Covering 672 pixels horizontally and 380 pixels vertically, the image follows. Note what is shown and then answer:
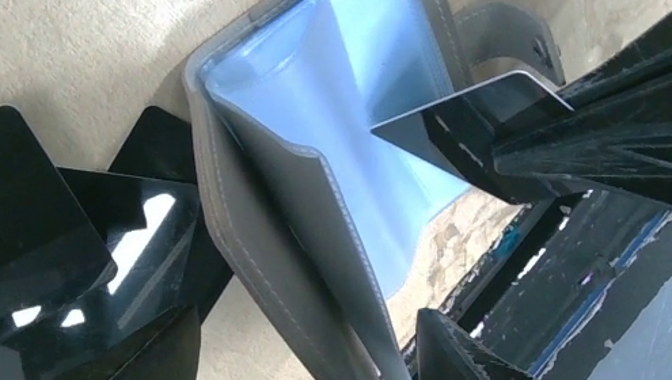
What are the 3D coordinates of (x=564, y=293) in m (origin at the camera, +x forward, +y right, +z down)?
(0.292, 0.115, 0.053)

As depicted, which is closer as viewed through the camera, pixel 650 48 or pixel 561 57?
pixel 650 48

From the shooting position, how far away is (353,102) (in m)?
0.19

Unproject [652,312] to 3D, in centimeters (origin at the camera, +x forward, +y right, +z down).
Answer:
(34.1, 18.8, 7.3)

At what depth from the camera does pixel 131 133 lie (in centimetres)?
16.0

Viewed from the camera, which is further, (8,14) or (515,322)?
(515,322)

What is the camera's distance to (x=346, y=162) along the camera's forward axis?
0.633 feet

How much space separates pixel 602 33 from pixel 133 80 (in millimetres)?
186

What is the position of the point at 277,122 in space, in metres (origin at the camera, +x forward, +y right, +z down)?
(0.174, -0.017, -0.020)

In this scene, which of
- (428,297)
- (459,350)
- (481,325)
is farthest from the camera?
(481,325)

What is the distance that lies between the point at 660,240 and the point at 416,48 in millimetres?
207

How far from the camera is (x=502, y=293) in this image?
27.2 centimetres

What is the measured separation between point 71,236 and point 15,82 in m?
0.04

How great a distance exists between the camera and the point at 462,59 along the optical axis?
20.1 cm

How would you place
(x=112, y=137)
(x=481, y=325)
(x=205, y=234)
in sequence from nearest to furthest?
1. (x=112, y=137)
2. (x=205, y=234)
3. (x=481, y=325)

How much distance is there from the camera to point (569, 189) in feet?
0.67

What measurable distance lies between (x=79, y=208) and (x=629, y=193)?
0.517ft

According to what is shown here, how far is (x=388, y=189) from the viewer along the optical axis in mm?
206

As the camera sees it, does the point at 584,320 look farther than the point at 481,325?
Yes

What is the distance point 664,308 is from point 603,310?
0.06 m

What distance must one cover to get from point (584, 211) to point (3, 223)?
0.24 meters

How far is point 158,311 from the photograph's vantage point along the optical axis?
0.599 feet

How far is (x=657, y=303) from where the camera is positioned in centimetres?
34.0
